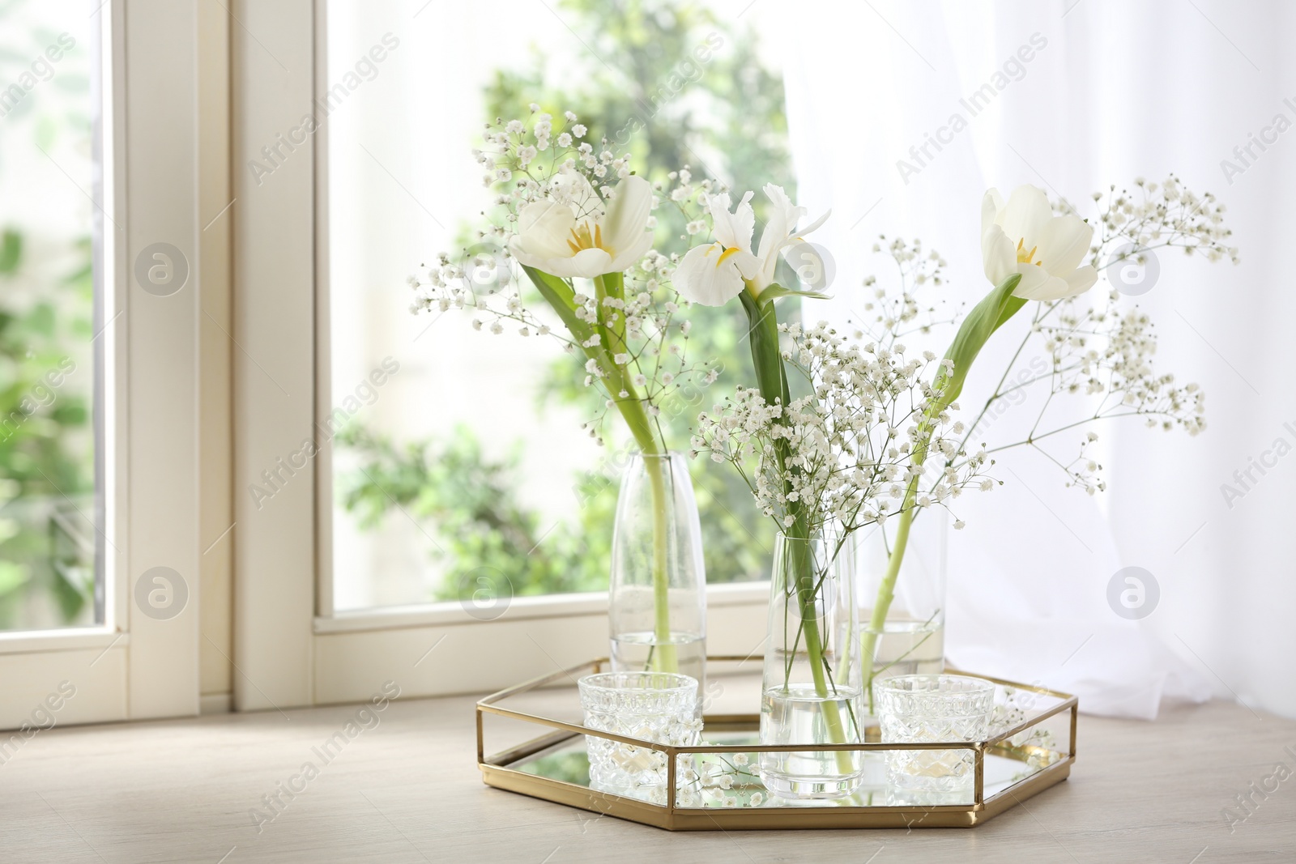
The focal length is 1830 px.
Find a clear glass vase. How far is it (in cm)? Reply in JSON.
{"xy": [813, 669], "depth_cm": 110.1}
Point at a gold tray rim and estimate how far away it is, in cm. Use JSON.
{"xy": [765, 815], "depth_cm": 107.6}
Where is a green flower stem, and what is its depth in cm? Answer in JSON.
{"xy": [801, 527], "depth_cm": 110.1}
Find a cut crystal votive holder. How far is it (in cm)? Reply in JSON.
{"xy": [641, 721], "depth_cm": 111.1}
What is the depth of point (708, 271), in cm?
107.7
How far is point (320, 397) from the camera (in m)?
1.343
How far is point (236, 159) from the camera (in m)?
1.317
